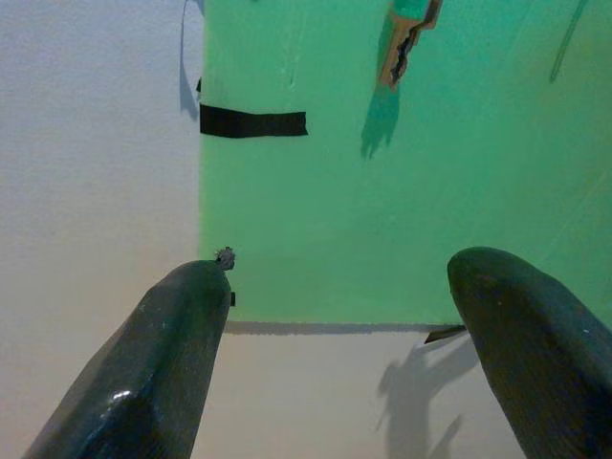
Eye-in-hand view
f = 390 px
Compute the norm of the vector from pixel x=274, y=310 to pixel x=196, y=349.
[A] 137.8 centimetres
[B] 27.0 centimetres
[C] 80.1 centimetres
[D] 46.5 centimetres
[B]
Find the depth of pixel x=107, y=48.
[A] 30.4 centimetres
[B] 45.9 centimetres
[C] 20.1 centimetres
[C]
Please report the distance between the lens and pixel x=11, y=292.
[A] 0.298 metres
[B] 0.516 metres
[A]
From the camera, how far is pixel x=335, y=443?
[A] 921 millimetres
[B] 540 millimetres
[B]
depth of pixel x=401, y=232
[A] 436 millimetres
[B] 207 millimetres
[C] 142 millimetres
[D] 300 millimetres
[D]
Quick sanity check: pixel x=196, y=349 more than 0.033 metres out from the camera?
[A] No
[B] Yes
[B]
